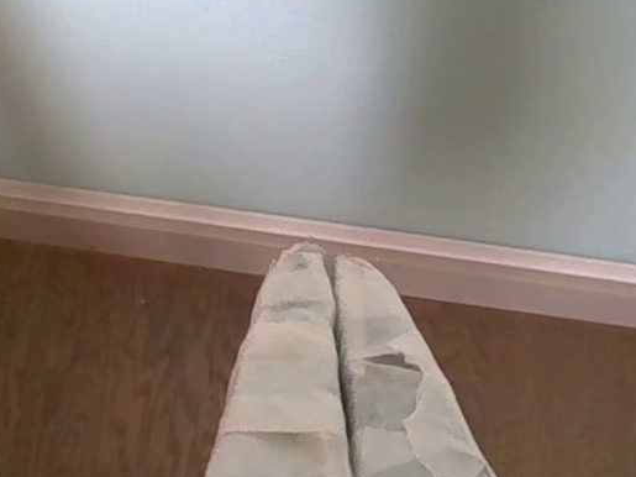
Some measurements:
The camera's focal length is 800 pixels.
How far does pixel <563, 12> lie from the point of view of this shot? 533 millimeters
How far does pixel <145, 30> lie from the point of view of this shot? 591 millimeters
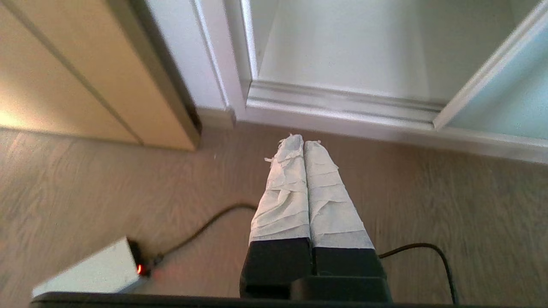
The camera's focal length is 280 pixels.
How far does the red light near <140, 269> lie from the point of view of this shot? 621 millimeters
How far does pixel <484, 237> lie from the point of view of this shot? 703 millimeters
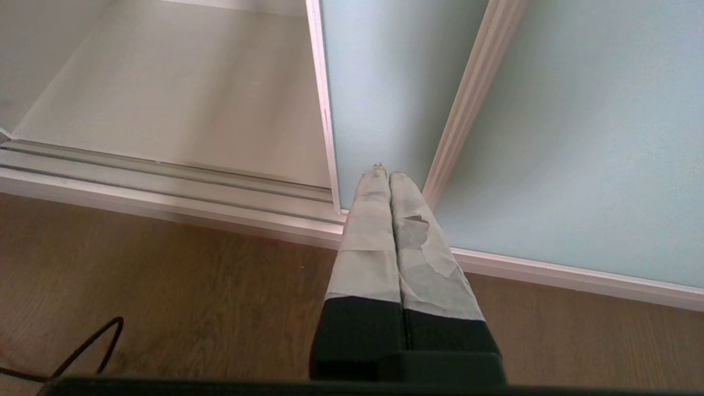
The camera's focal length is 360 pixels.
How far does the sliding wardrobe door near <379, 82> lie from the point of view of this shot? 365 millimeters
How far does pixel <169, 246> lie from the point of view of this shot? 761 millimeters
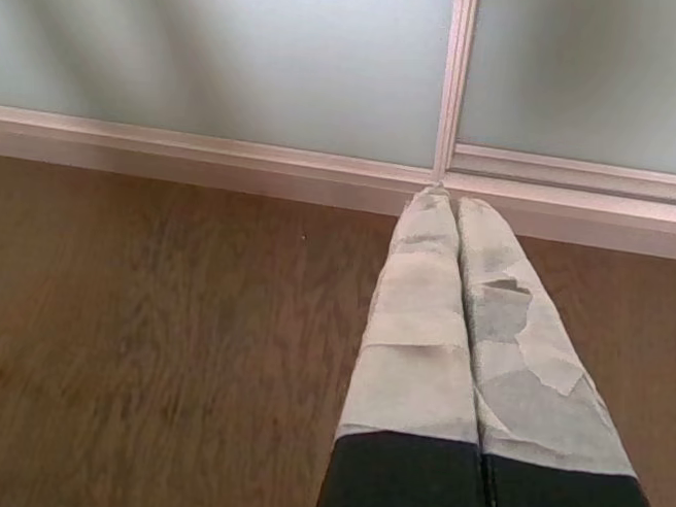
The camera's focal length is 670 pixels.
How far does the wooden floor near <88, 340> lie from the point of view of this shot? 785 millimeters
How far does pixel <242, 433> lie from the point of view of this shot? 732 millimeters
